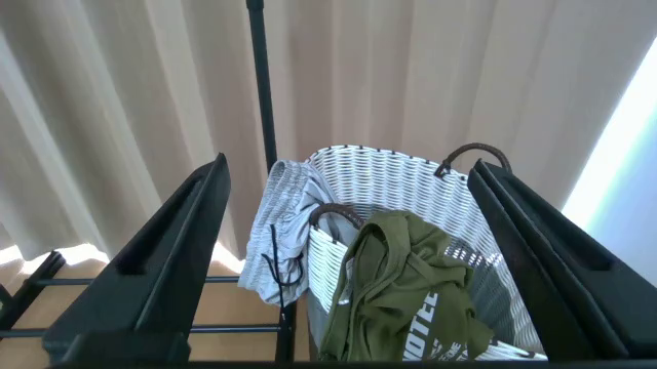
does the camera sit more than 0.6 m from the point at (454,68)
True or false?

true

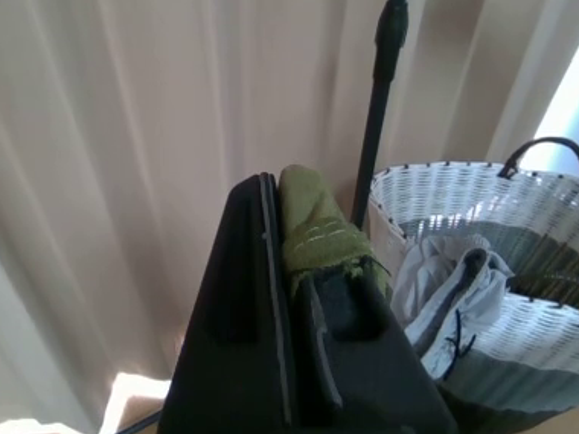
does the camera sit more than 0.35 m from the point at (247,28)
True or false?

true

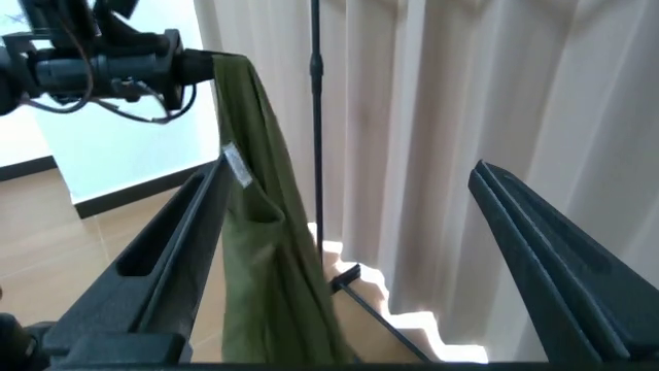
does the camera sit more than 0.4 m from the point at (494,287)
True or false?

true

